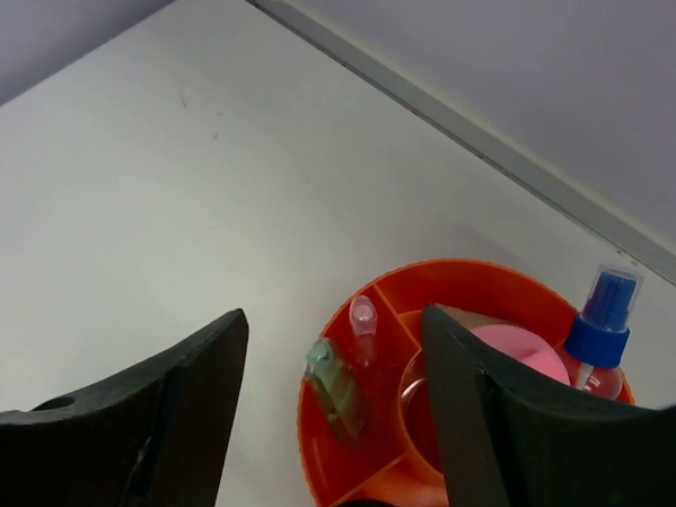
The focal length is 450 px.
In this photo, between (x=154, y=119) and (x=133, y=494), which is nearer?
(x=133, y=494)

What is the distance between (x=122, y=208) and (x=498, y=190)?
0.304 meters

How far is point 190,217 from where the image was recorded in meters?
0.357

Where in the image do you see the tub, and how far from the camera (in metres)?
[483, 273], 0.225 metres

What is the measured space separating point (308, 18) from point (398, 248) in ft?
0.953

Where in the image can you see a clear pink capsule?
(365, 324)

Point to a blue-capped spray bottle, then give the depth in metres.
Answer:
(599, 331), 0.179 metres

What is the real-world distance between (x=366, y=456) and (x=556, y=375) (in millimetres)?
101

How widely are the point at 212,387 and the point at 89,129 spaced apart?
381 millimetres

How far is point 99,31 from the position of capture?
462 millimetres

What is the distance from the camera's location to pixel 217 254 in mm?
340

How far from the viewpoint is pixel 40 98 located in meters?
0.429

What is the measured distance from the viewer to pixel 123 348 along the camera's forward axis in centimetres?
31.0

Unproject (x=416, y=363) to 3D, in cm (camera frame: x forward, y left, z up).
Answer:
(18.9, -3.4, -4.7)

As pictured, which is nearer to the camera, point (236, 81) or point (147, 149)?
point (147, 149)

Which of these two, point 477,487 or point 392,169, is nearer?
point 477,487

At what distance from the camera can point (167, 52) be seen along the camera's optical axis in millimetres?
450

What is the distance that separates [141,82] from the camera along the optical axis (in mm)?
431

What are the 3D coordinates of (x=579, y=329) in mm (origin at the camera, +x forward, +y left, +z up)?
(185, -103, -32)

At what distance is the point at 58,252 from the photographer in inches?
13.73
